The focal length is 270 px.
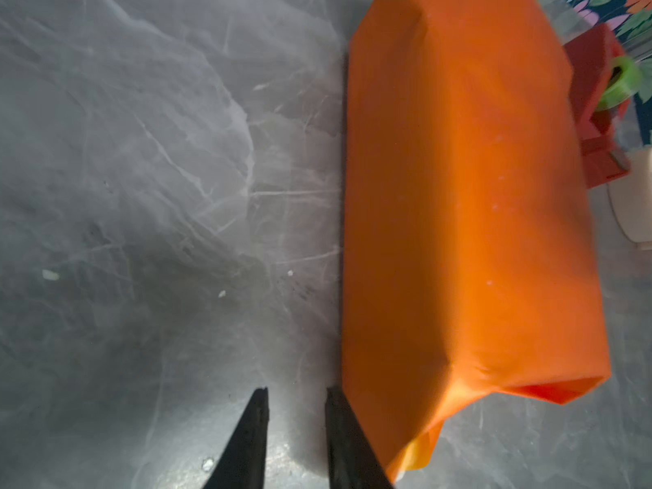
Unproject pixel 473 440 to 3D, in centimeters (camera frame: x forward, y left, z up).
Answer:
(21.6, -11.1, -13.9)

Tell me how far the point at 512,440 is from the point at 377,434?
19.2 cm

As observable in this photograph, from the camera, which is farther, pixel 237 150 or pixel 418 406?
pixel 237 150

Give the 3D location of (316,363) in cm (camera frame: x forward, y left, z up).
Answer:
(15.8, 0.6, -6.5)

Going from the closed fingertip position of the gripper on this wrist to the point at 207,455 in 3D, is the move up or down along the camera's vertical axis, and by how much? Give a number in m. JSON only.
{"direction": "down", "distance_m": 0.041}

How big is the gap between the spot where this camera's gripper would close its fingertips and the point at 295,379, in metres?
0.061

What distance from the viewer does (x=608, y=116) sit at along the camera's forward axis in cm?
29.0

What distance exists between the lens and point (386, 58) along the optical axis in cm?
15.6

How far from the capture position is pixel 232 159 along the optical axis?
150mm

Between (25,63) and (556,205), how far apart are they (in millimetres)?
260

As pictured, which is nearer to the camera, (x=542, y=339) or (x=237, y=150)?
(x=542, y=339)

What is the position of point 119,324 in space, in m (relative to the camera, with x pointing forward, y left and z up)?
(0.112, 0.092, -0.033)

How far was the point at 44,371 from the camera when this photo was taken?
0.097 metres

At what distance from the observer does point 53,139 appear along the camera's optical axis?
109mm

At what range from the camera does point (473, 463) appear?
0.212 m

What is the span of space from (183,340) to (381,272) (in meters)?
0.101

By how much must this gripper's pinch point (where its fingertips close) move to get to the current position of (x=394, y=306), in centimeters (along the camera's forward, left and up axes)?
(3.6, -4.0, 2.5)

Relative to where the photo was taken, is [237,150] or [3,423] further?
[237,150]

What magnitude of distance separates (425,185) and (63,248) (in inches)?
6.20

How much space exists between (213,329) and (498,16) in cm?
21.3

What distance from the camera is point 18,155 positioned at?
0.102 m

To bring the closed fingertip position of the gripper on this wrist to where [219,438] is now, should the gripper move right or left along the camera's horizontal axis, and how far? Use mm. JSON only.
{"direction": "left", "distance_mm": 42}

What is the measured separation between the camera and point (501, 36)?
0.500ft

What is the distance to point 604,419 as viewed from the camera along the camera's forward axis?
12.87 inches

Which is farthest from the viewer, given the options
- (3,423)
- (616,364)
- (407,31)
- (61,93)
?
(616,364)

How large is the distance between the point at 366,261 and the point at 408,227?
3.2cm

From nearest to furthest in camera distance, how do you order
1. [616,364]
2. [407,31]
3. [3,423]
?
[3,423] < [407,31] < [616,364]
